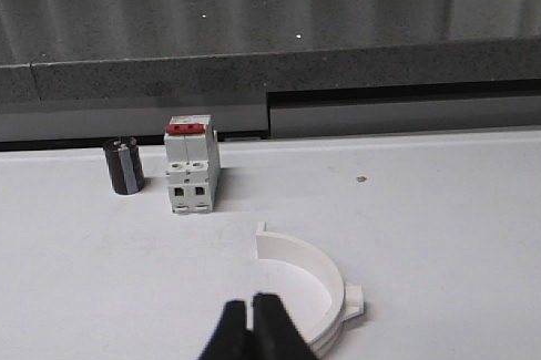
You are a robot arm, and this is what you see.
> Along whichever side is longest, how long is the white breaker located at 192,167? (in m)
0.084 m or so.
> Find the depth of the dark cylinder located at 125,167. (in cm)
Roughly 49.1 cm from the viewpoint.
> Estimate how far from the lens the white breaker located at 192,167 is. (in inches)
Estimated at 17.7 in.
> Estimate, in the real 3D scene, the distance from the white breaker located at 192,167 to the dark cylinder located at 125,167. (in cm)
Somewhere around 7.6 cm.
